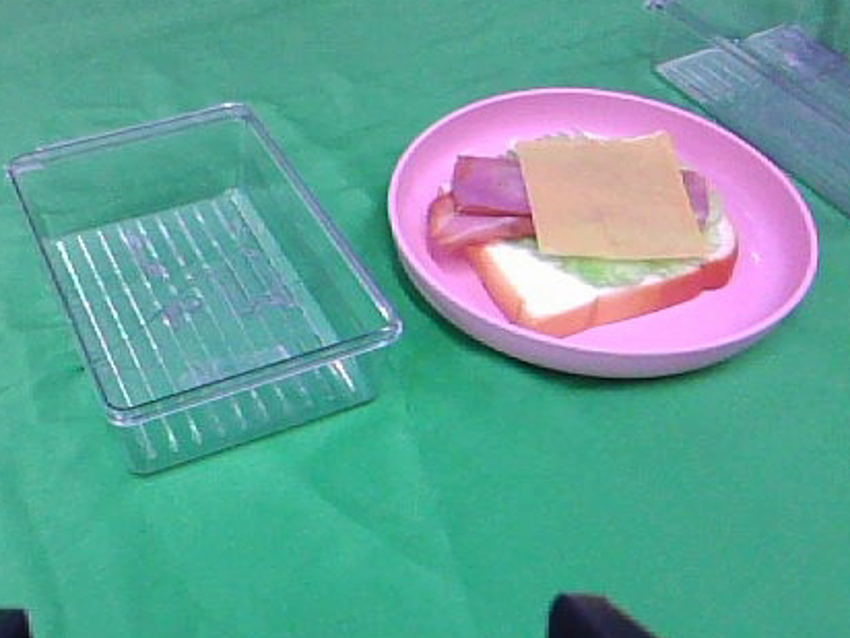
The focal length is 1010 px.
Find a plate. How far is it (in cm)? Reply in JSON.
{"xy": [683, 337], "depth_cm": 49.5}
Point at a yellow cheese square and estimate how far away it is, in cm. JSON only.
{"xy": [605, 197], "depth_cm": 52.0}
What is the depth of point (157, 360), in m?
0.490
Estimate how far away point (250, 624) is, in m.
0.400
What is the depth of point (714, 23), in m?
0.666
